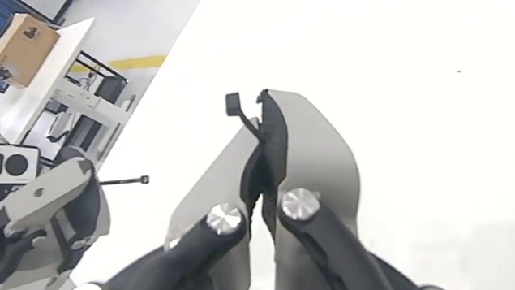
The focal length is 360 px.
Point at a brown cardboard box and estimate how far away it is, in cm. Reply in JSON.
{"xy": [24, 45], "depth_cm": 180.1}
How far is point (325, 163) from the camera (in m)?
0.10
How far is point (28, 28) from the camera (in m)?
1.82
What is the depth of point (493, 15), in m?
0.32
